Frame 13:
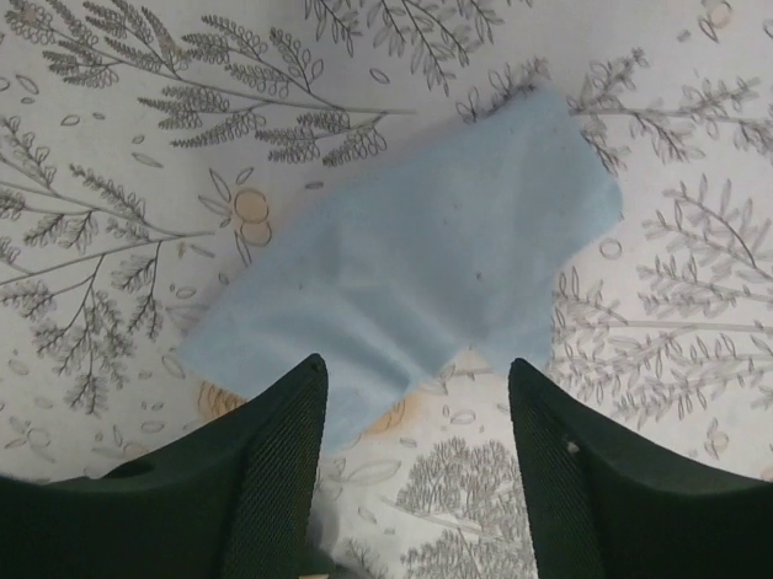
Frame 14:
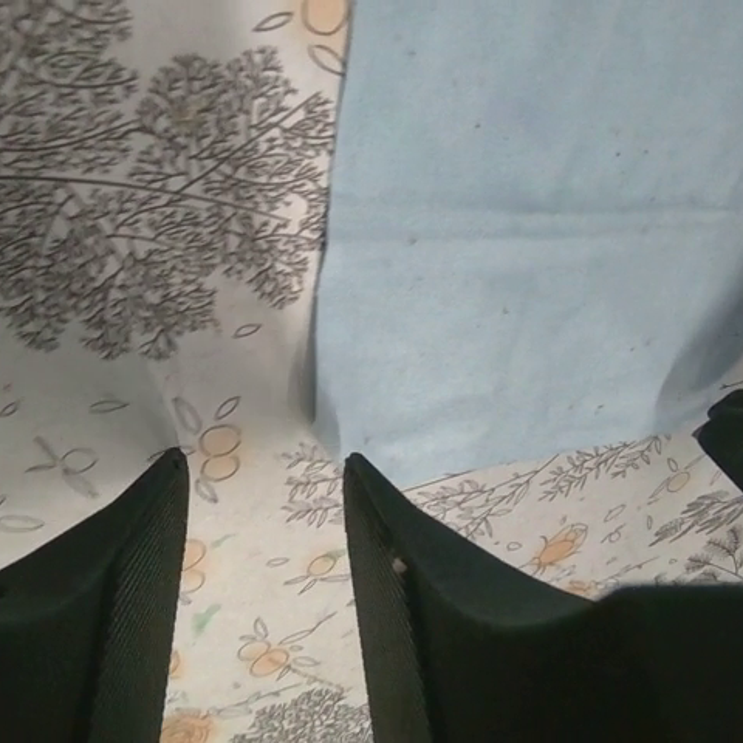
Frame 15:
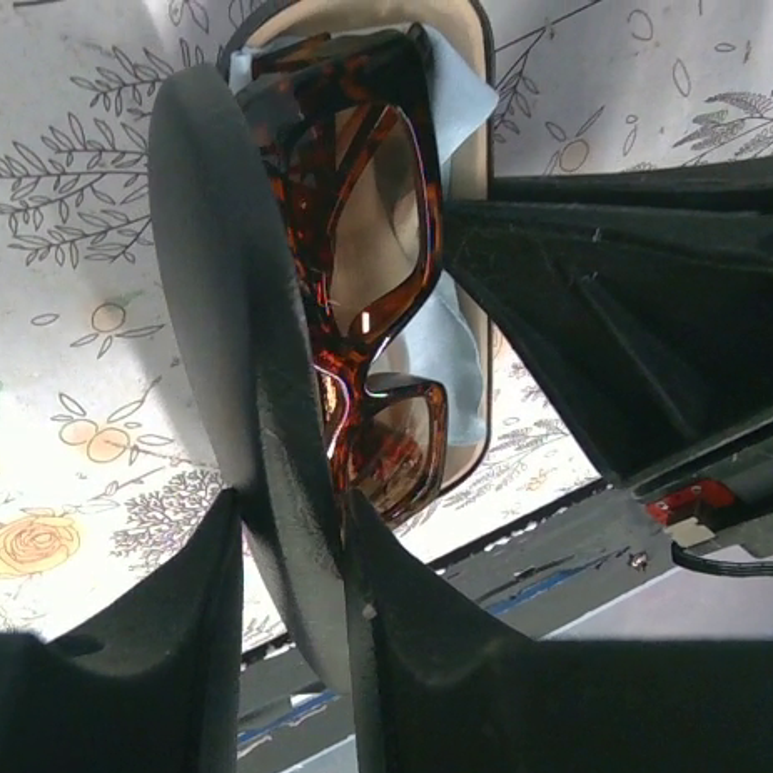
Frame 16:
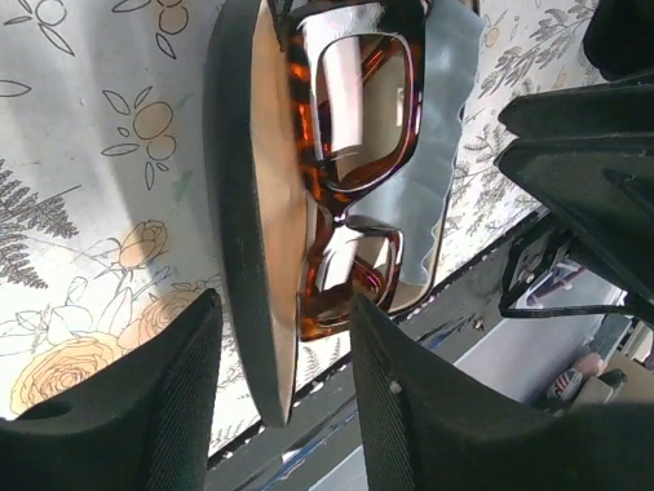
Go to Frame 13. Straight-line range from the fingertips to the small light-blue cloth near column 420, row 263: 3 centimeters.
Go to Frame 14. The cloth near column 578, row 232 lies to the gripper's right.
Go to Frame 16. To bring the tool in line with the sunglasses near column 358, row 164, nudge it right.
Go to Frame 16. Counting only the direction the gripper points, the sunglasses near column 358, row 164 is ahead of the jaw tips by 5 centimeters.
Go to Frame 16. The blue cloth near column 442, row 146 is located 8 centimeters from the end effector's fingertips.
